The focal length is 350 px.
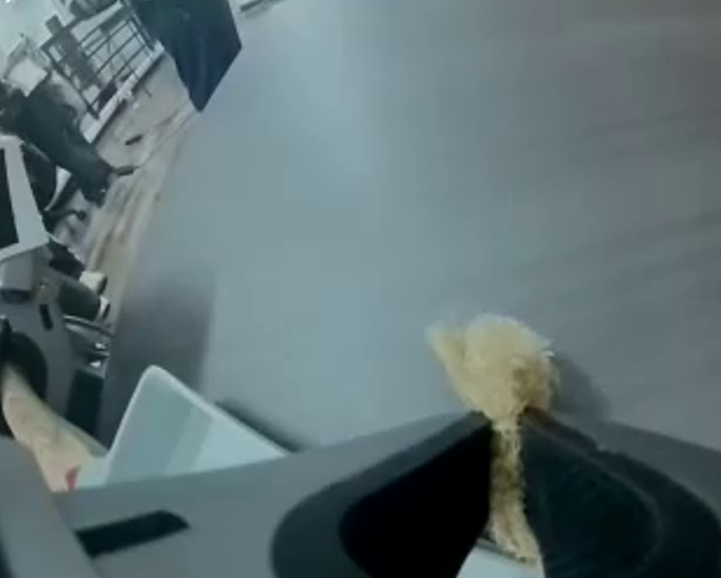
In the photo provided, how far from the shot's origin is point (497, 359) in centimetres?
10.9

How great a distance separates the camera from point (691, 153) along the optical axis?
13.4 centimetres

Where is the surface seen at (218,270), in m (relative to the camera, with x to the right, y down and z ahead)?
(-0.093, -0.011, 0.245)

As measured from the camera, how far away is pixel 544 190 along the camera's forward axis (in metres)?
0.168

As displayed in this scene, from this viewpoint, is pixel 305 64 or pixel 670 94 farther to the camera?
pixel 305 64

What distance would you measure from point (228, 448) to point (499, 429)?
0.459ft

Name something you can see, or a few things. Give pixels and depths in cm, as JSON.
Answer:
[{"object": "yellow scrubber", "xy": [497, 359], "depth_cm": 10.9}]

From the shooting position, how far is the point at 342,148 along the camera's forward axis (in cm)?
25.3

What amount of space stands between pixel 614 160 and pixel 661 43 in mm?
173

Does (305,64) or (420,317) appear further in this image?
(305,64)

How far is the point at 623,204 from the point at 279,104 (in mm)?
316

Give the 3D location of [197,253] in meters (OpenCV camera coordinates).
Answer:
(-0.117, -0.022, 0.263)

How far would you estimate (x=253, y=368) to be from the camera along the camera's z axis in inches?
7.74

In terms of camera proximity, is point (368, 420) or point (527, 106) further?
point (527, 106)

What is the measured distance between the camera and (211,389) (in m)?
0.205

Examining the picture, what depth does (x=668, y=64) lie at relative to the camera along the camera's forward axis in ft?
0.550

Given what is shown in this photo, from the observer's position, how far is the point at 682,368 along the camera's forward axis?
0.103 metres
